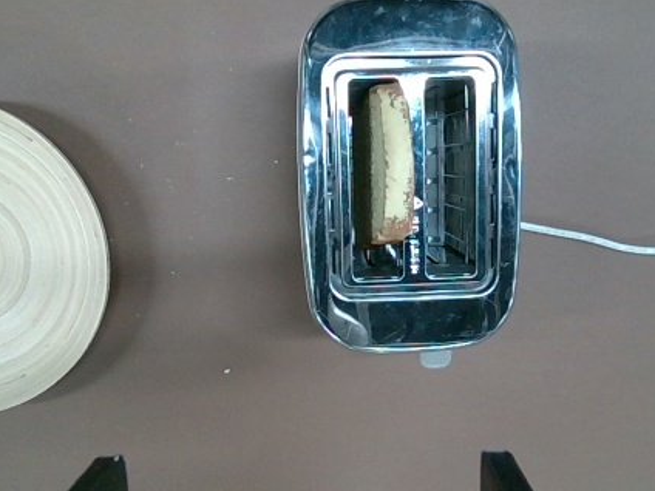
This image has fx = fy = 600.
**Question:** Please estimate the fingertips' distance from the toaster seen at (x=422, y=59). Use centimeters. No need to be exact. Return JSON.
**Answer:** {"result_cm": 30}

